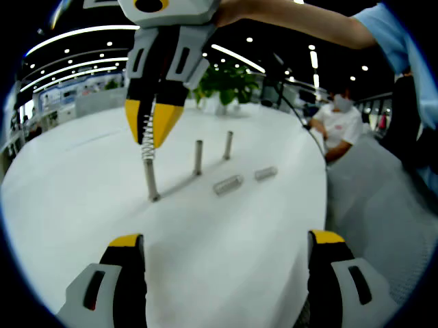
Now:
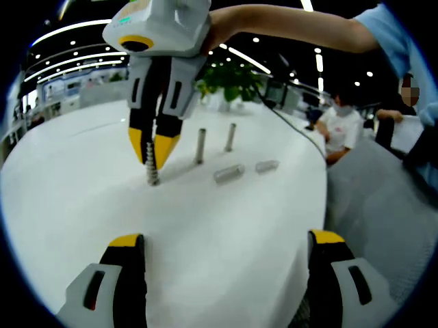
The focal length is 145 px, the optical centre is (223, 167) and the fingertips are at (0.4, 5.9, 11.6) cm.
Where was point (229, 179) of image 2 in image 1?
[228, 189]
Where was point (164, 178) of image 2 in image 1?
[164, 193]
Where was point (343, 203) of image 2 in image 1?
[344, 203]
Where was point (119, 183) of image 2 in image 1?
[120, 200]
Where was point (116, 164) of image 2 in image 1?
[115, 179]
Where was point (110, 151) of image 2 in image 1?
[109, 164]
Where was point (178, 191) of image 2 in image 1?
[179, 206]
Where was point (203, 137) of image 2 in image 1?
[200, 148]
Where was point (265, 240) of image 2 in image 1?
[266, 249]
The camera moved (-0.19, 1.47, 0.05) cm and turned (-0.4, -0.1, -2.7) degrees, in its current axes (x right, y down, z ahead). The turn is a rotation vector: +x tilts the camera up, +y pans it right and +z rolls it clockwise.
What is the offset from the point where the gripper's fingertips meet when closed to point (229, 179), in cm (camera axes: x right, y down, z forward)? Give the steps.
Match in image 1: (228, 189)
Lens distortion: small
Corrected for the turn = (228, 189) rotated by (0.4, 0.1, 2.7) degrees = (227, 188)
Shift in y = 188 - 179 = 9 px, too small to triangulate
Estimated depth ≈ 21.7 cm
Right of the camera = (x - centre x) × depth / focal length = (229 - 223) × 21.7 / 145 = 0.9 cm
Down from the camera = (y - centre y) × depth / focal length = (179 - 167) × 21.7 / 145 = 1.8 cm
Offset = (right, down, depth) - fingertips = (0.9, 1.8, 21.7) - (0.4, 5.9, 11.6) = (0.5, -4.1, 10.1) cm
Between the fingers? no
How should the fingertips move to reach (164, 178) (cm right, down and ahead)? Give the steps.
Match in image 1: (164, 193)
Lens distortion: small
Corrected for the turn = (164, 193) rotated by (0.4, 0.1, 2.7) degrees = (163, 189)
Shift in y = 189 - 178 = 11 px
Pixels from centre = 189 - 167 = 22 px
Depth = (focal length × move down - pixels from centre × move ahead) / shift = (145 × 1.47 - 22 × 0.05) / 11 = (213.15 - 1.1) / 11 = 212.05 / 11 = 19.3 cm
Right of the camera ≈ -8.3 cm
Down from the camera ≈ 1.5 cm
Offset = (right, down, depth) - fingertips = (-8.3, 1.5, 19.3) - (0.4, 5.9, 11.6) = (-8.7, -4.4, 7.7) cm
Between the fingers? no
